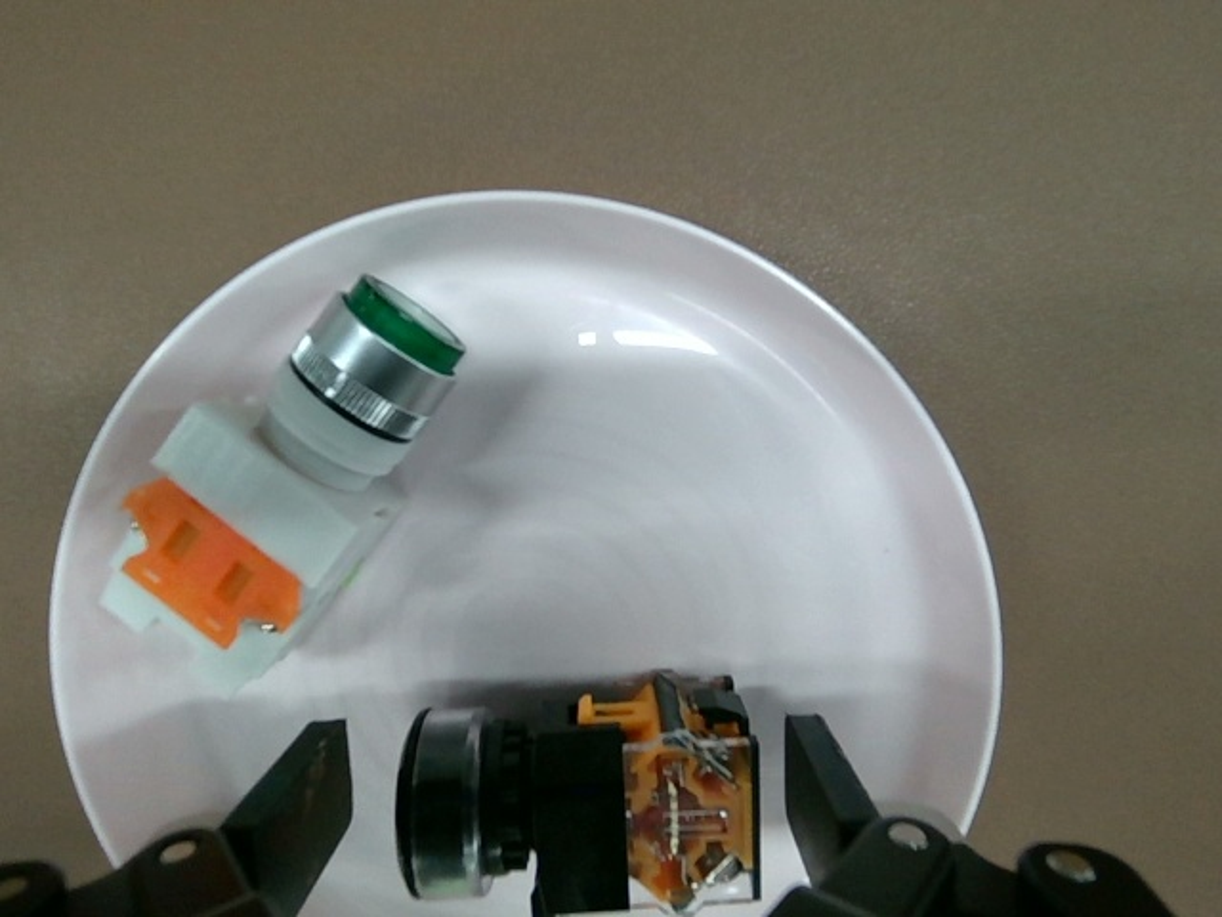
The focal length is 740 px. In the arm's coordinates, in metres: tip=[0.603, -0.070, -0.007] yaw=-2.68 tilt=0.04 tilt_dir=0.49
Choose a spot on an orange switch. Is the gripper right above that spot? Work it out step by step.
Orange switch: pixel (594, 803)
Where the gripper would land: (566, 730)
Error right in the picture ≈ 0.008 m
Error up in the picture ≈ 0.000 m
Picture right, in the arm's axes = (cos(yaw), sin(yaw)) = (cos(-2.68), sin(-2.68)) = (-0.895, -0.445)
Picture up, in the arm's axes = (-sin(yaw), cos(yaw)) = (0.445, -0.895)
Move = error right × picture right + error up × picture up = 0.008 × (-0.895, -0.445) + 0.000 × (0.445, -0.895) = (-0.007, -0.004) m
Goal = tip + move = (0.603, -0.070) + (-0.007, -0.004) = (0.596, -0.074) m
Distance to move = √((-0.007)² + (-0.004)²) = 0.008 m
Lined up (within 0.02 m)? 0.008 < 0.02, so yes
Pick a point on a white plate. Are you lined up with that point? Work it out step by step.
White plate: pixel (764, 480)
Where the gripper would land: (566, 730)
Error right in the picture ≈ 0.043 m
Error up in the picture ≈ 0.057 m
Picture right, in the arm's axes = (cos(yaw), sin(yaw)) = (cos(-2.68), sin(-2.68)) = (-0.895, -0.445)
Picture up, in the arm's axes = (-sin(yaw), cos(yaw)) = (0.445, -0.895)
Move = error right × picture right + error up × picture up = 0.043 × (-0.895, -0.445) + 0.057 × (0.445, -0.895) = (-0.013, -0.070) m
Goal = tip + move = (0.603, -0.070) + (-0.013, -0.070) = (0.590, -0.140) m
Distance to move = √((-0.013)² + (-0.070)²) = 0.071 m
Lined up (within 0.02 m)? 0.071 ≥ 0.02, so no
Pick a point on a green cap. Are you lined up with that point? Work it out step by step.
Green cap: pixel (405, 325)
Where the gripper would land: (566, 730)
Error right in the picture ≈ -0.024 m
Error up in the picture ≈ 0.088 m
Picture right, in the arm's axes = (cos(yaw), sin(yaw)) = (cos(-2.68), sin(-2.68)) = (-0.895, -0.445)
Picture up, in the arm's axes = (-sin(yaw), cos(yaw)) = (0.445, -0.895)
Move = error right × picture right + error up × picture up = -0.024 × (-0.895, -0.445) + 0.088 × (0.445, -0.895) = (0.061, -0.068) m
Goal = tip + move = (0.603, -0.070) + (0.061, -0.068) = (0.664, -0.138) m
Distance to move = √(0.061² + (-0.068)²) = 0.091 m
Lined up (within 0.02 m)? 0.091 ≥ 0.02, so no
